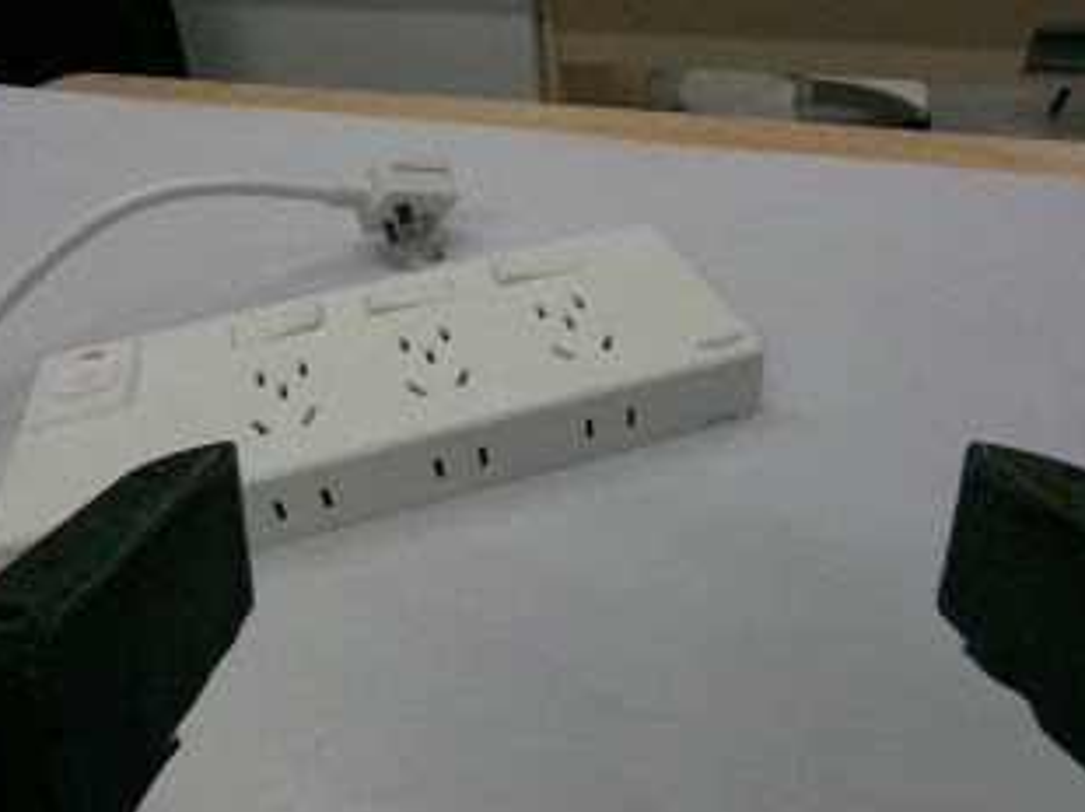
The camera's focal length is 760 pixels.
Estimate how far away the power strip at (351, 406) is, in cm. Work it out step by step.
Real span ≈ 20.9 cm
Edge pixels: (4, 485), (738, 319)
Span in the image = sqrt((738 - 4)^2 + (485 - 319)^2) = 753 px
Depth = focal length * real span / span in the image = 760 * 20.9 / 753 = 21.1 cm
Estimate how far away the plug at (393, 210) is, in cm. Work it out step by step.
Real span ≈ 4.1 cm
Edge pixels: (393, 159), (393, 257)
Span in the image = 257 - 159 = 98 px
Depth = focal length * real span / span in the image = 760 * 4.1 / 98 = 31.8 cm
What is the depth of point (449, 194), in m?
0.313
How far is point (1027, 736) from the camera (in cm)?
15.1
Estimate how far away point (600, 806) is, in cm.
14.9
